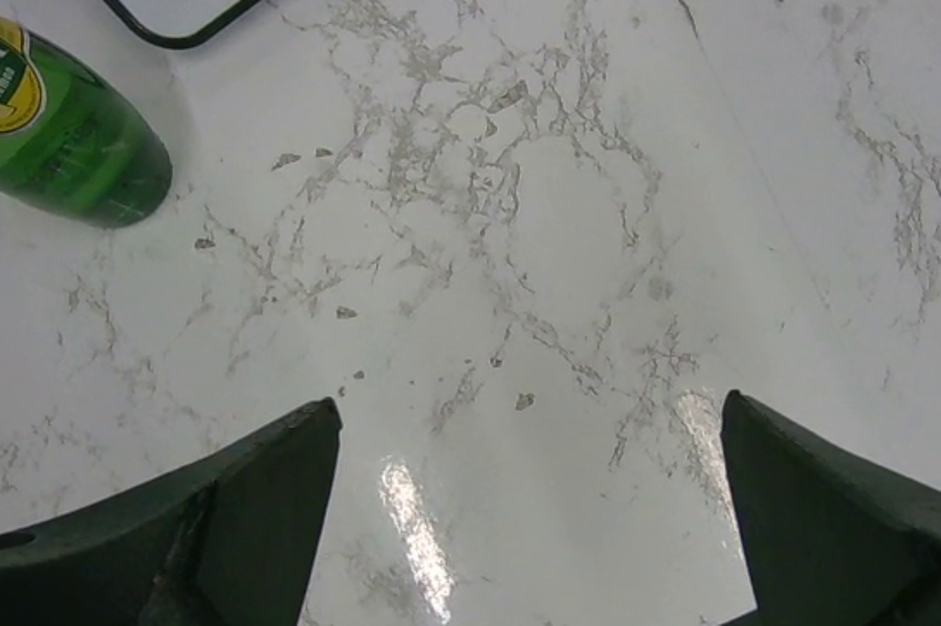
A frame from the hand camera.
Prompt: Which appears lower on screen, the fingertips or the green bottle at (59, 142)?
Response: The fingertips are lower in the camera image.

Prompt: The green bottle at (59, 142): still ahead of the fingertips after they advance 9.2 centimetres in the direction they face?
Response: Yep

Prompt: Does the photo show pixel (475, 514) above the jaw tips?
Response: Nope.

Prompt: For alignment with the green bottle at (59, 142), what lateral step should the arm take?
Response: Looks like 19.5 centimetres to the left.

